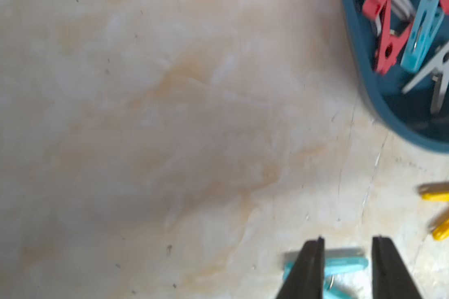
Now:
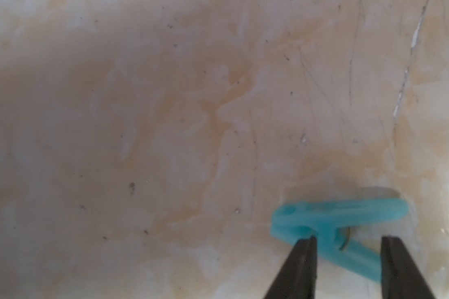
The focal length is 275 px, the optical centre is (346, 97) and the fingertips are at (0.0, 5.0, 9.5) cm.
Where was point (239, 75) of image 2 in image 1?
[269, 172]
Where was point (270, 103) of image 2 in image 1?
[287, 191]
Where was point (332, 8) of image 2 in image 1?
[333, 138]
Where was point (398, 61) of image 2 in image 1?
[367, 173]
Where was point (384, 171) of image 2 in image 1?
[354, 240]
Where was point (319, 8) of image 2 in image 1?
[325, 137]
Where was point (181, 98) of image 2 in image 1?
[223, 184]
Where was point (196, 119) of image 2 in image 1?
[233, 199]
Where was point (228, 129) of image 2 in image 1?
[256, 207]
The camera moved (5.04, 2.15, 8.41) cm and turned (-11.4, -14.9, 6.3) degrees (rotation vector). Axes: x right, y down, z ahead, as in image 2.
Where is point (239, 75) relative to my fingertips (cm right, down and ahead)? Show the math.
In image 1: (269, 172)
Lens distortion: small
Corrected for the turn = (269, 172) rotated by (11.4, 14.9, -6.3) degrees = (349, 117)
Disparity in x = 349 - 239 = 110 px
Pixels from centre = 349 - 346 = 3 px
Depth = (focal length · move right - pixels from centre · move ahead) / disparity = (275 · 5.04 - 3 · 8.41) / 110 = (1386 - 25.23) / 110 = 1360.77 / 110 = 12.4 cm
Right of the camera = (x - centre x) · depth / focal length = (239 - 346) · 12.4 / 275 = -4.8 cm
Down from the camera = (y - centre y) · depth / focal length = (75 - 97) · 12.4 / 275 = -1.0 cm
From the fingertips = (right, down, depth) - fingertips = (-4.8, -1.0, 12.4) - (0.0, 5.0, 9.5) = (-4.8, -6.0, 2.9) cm
Is that point where the fingertips would close? no
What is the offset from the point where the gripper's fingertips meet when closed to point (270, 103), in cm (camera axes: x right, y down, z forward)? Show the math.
In image 1: (287, 191)
Lens distortion: small
Corrected for the turn = (287, 191) rotated by (11.4, 14.9, -6.3) degrees = (368, 134)
Disparity in x = 368 - 270 = 98 px
Pixels from centre = 368 - 346 = 22 px
Depth = (focal length · move right - pixels from centre · move ahead) / disparity = (275 · 5.04 - 22 · 8.41) / 98 = (1386 - 185.02) / 98 = 1200.98 / 98 = 12.3 cm
Right of the camera = (x - centre x) · depth / focal length = (270 - 346) · 12.3 / 275 = -3.4 cm
Down from the camera = (y - centre y) · depth / focal length = (103 - 97) · 12.3 / 275 = 0.3 cm
From the fingertips = (right, down, depth) - fingertips = (-3.4, 0.3, 12.3) - (0.0, 5.0, 9.5) = (-3.4, -4.7, 2.8) cm
Is that point where the fingertips would close? no
